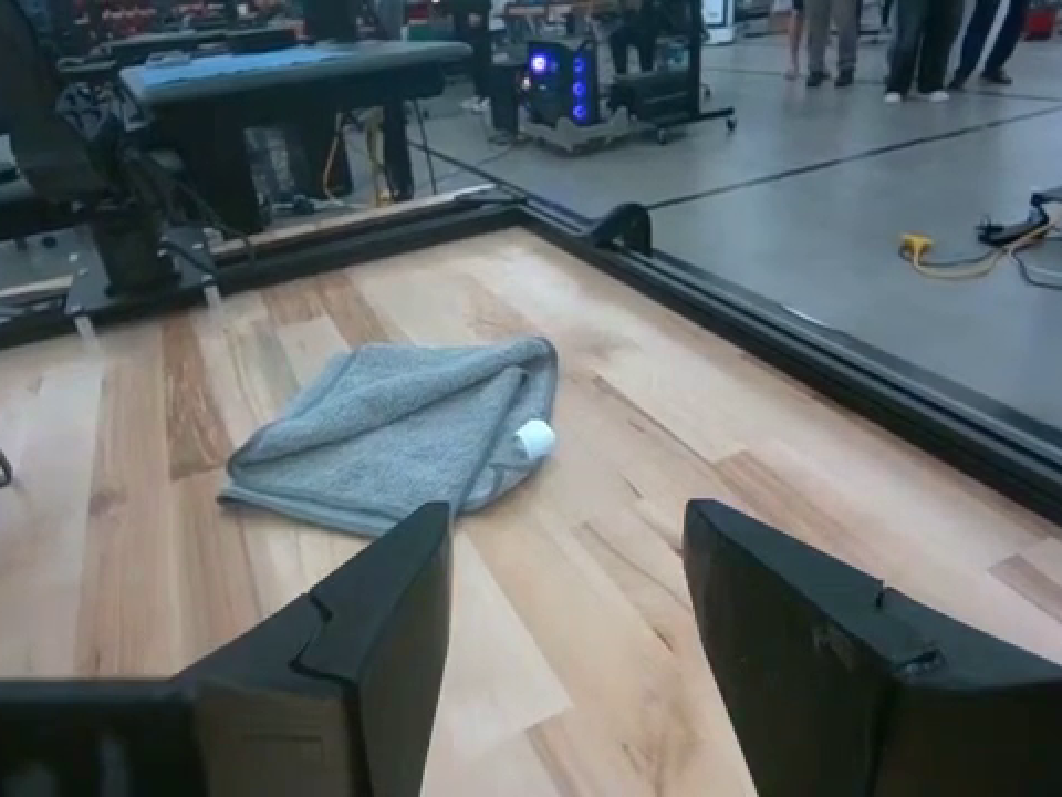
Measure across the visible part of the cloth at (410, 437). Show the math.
Actual span ≈ 14.9 cm
Opposite edges: (239, 447), (513, 432)
Span in pixels = √((513 - 239)² + (447 - 432)²) = 274 px
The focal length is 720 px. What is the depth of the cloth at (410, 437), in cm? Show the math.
Distance = focal length × actual span / span in pixels = 720 × 14.9 / 274 = 39.2 cm
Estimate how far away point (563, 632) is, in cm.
29.0
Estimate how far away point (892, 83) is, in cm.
468.9
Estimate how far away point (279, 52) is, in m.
1.210
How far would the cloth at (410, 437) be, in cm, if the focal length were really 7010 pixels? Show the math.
Distance = focal length × actual span / span in pixels = 7010 × 14.9 / 274 = 381.2 cm
